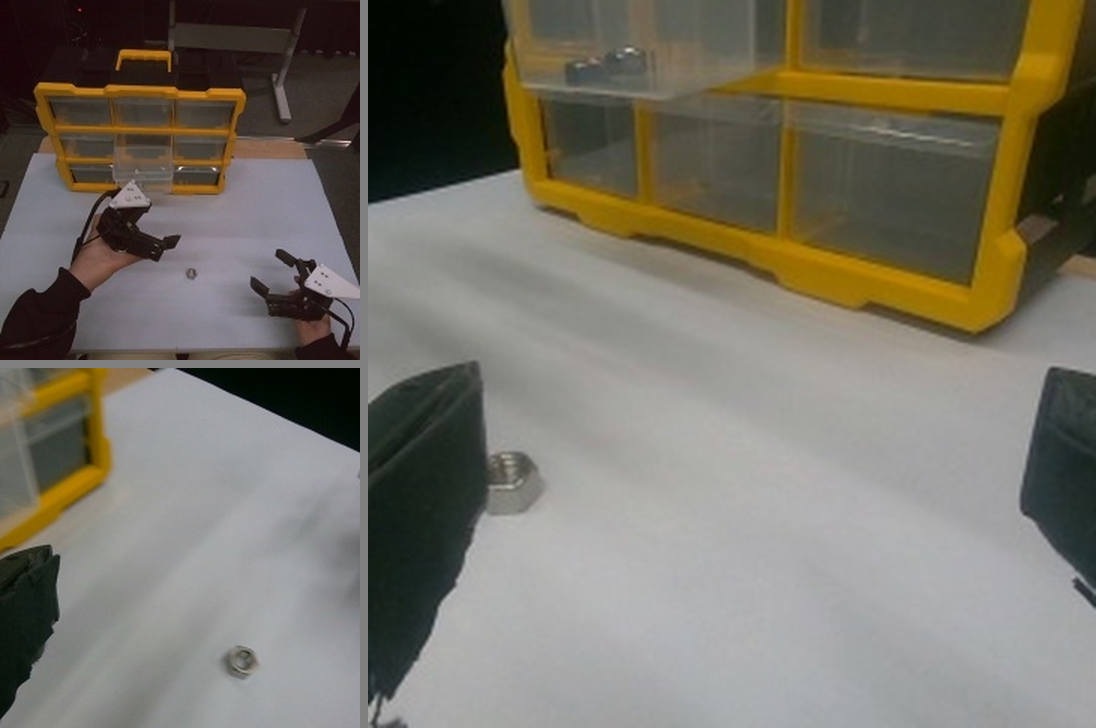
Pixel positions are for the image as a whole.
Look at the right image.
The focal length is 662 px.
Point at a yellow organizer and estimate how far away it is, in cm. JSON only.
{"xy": [939, 298], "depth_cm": 32.7}
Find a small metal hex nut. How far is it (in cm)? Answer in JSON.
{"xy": [514, 484], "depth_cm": 23.3}
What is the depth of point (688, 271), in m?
0.425
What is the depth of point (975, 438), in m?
0.263
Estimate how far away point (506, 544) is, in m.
0.221
